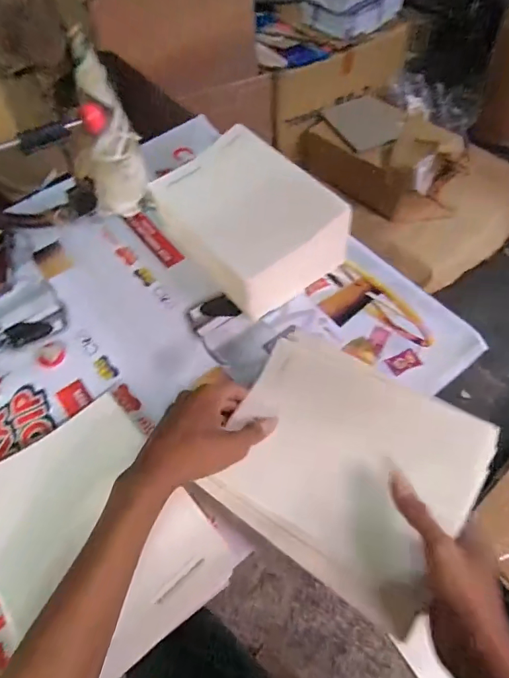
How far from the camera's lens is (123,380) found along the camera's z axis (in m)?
0.514

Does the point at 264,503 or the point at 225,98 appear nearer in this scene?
the point at 264,503

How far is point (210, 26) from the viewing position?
127.2cm

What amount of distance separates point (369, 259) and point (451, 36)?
1.513 meters

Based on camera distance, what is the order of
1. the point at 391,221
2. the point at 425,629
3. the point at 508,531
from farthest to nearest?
the point at 391,221
the point at 508,531
the point at 425,629

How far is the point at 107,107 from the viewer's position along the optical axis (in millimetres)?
493

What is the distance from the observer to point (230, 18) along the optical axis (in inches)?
50.63

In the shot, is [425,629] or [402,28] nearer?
[425,629]

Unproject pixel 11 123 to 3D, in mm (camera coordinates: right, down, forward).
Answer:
(-255, -226, 456)

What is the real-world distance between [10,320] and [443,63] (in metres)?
1.792

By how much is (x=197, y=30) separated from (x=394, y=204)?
2.721 feet

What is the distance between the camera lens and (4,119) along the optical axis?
1.480ft

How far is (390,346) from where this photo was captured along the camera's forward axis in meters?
0.520

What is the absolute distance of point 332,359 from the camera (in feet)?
1.547

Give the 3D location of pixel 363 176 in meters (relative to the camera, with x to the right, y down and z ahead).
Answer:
(0.401, -0.595, 1.596)

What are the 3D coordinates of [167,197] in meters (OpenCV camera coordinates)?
(-0.117, -0.190, 0.584)

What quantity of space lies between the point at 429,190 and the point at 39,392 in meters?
1.605

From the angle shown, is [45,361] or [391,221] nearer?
[45,361]

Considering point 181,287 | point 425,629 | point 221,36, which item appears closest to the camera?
point 425,629

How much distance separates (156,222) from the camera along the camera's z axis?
61.2cm

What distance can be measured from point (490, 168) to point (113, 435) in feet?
6.666

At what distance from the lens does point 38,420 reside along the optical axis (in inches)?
19.29

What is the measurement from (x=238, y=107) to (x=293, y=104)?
0.393 metres
